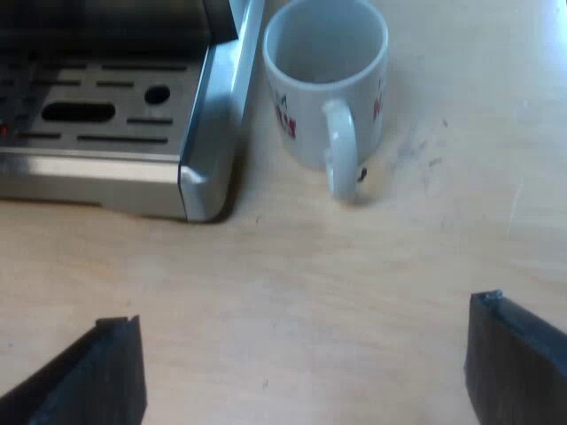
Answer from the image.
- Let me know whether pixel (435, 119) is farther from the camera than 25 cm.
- Yes
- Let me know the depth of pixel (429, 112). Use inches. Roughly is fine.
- Close to 17 in.
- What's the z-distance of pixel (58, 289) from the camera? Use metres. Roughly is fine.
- 0.39 m from the camera.
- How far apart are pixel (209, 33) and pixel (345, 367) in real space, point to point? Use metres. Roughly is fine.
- About 0.26 m, straight-line.
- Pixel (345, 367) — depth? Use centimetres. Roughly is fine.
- The camera is 35 cm from pixel (345, 367).
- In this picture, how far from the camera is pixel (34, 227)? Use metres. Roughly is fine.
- I'd say 0.42 m.
